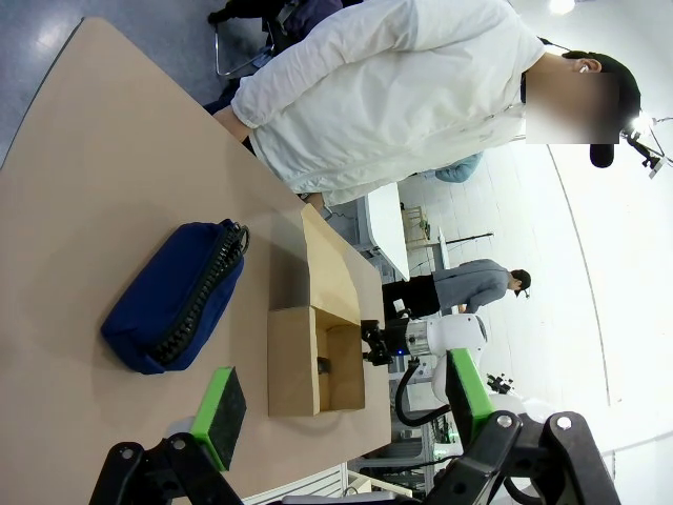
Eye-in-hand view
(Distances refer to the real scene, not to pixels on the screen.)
The Euclidean distance from the spot at (x=566, y=367) to the spot at (x=228, y=69) measures 14.1 feet.
The distance between the lens and the spot at (x=228, y=69) is 6.6 feet.
The estimated depth of the spot at (x=382, y=175) from the camera is 2.9 feet.
